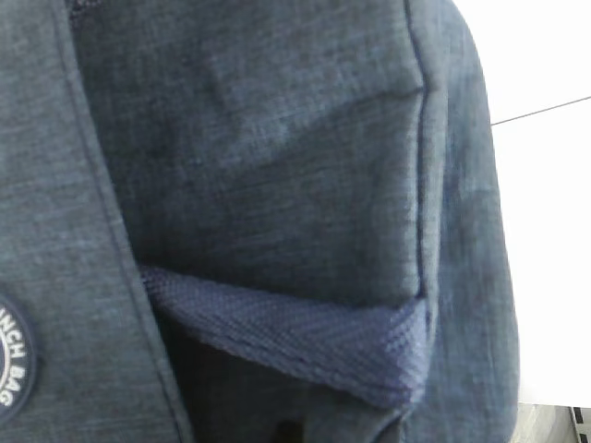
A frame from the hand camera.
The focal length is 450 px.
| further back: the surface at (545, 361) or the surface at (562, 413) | The surface at (562, 413) |
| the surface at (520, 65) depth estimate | 60.3 cm |
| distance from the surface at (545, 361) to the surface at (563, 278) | 12.3 cm |
